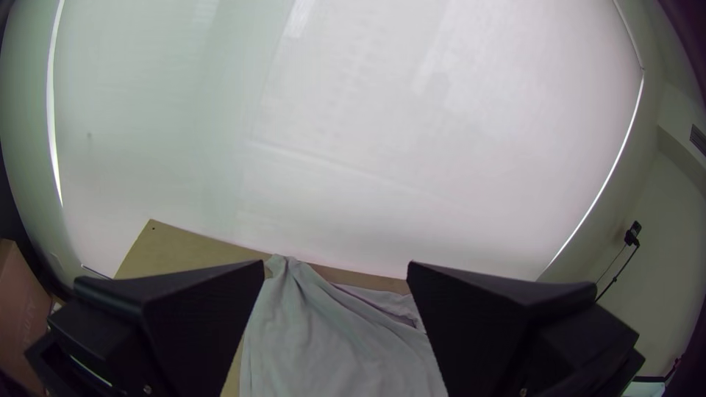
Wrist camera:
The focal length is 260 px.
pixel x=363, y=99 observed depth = 0.412 meters
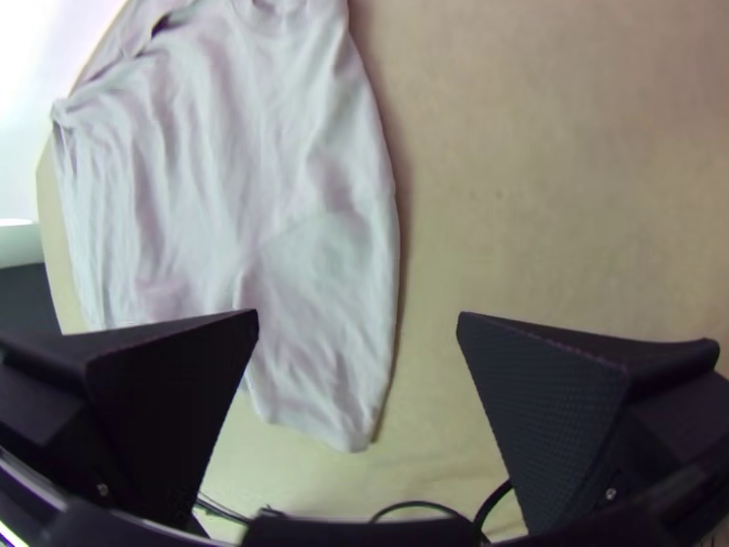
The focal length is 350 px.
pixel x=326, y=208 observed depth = 0.222 meters
